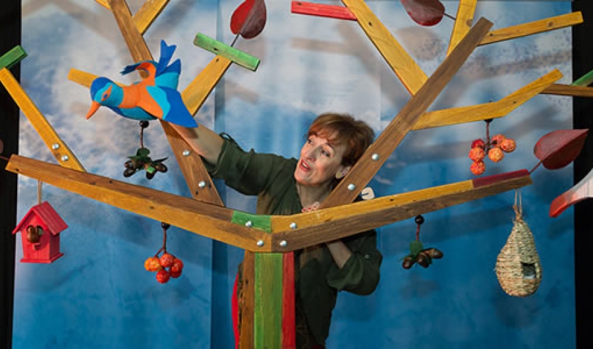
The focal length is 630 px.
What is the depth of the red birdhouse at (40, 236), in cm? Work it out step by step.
Endpoints: (43, 201), (43, 263)
Actual size ~ 15.9 cm
Apparent size = 263 - 201 = 62 px
Distance from the camera = focal length * actual size / apparent size = 630 * 15.9 / 62 = 161.6 cm
